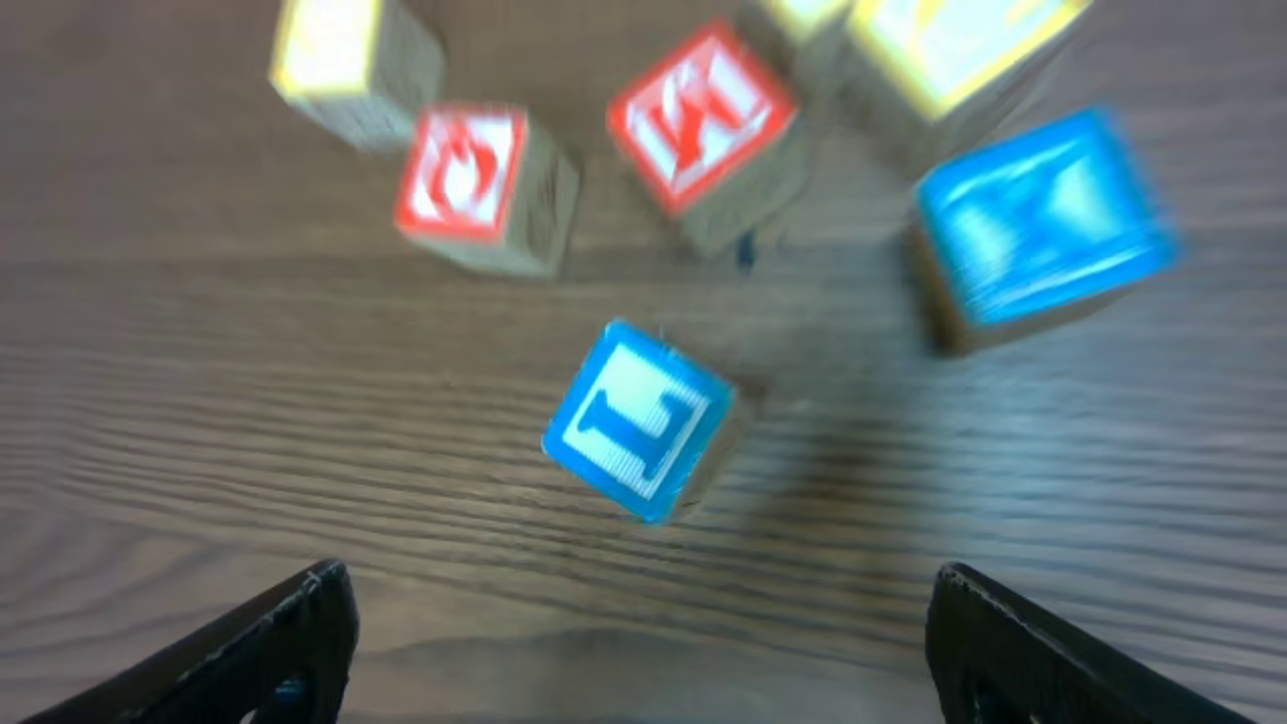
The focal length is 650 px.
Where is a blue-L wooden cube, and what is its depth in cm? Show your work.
Position in the image: (650, 421)
Opposite edges: (605, 493), (686, 359)
Apparent size = sqrt((686 - 605)^2 + (493 - 359)^2) = 157 px
True size: about 3.0 cm
Depth = focal length * true size / apparent size = 650 * 3.0 / 157 = 12.4 cm
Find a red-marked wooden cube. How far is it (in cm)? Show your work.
Position in the image: (493, 179)
Opposite edges: (409, 166), (573, 207)
Apparent size = sqrt((573 - 409)^2 + (207 - 166)^2) = 169 px
True size: about 4.1 cm
Depth = focal length * true size / apparent size = 650 * 4.1 / 169 = 15.8 cm
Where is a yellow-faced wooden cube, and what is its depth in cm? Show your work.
Position in the image: (358, 61)
Opposite edges: (270, 74), (443, 74)
Apparent size = 443 - 270 = 173 px
True size: about 4.6 cm
Depth = focal length * true size / apparent size = 650 * 4.6 / 173 = 17.3 cm
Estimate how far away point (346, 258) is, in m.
0.196
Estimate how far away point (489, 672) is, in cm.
16.0
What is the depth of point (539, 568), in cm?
16.0
